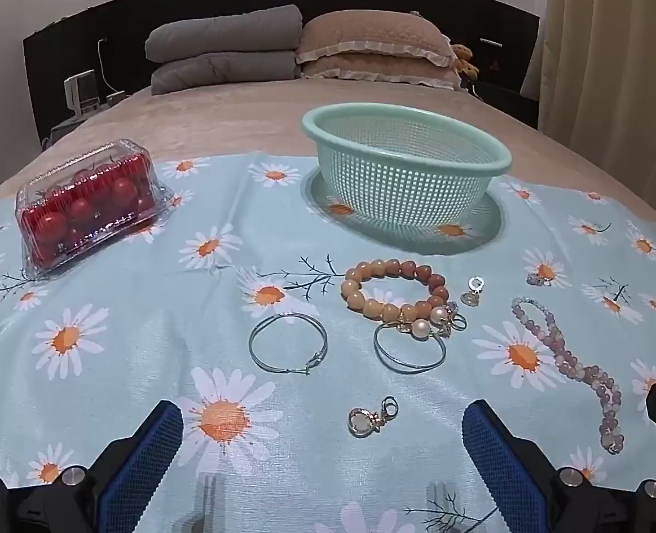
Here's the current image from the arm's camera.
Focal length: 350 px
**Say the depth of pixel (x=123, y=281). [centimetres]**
approx. 21.5 centimetres

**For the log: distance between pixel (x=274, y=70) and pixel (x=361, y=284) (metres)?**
approx. 1.280 metres

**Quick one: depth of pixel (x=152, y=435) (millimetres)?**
approx. 80 millimetres

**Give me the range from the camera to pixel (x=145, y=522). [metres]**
approx. 0.098 metres

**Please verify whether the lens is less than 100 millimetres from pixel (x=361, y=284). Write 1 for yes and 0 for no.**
0

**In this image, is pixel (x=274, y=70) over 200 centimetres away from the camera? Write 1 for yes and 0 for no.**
0

